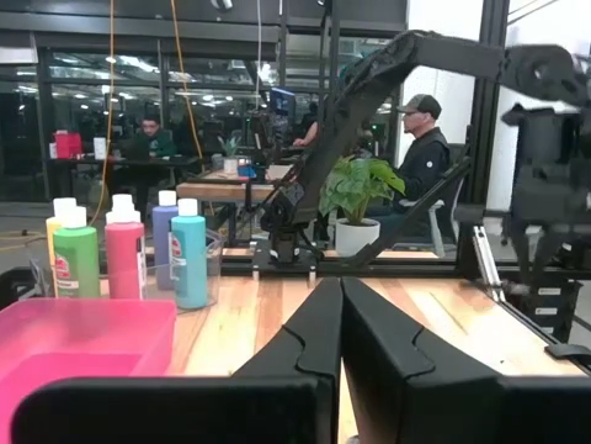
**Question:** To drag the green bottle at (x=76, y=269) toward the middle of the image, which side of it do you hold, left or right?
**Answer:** right

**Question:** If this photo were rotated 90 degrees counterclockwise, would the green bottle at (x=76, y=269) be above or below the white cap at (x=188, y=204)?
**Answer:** below

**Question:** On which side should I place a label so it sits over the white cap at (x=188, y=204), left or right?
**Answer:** left

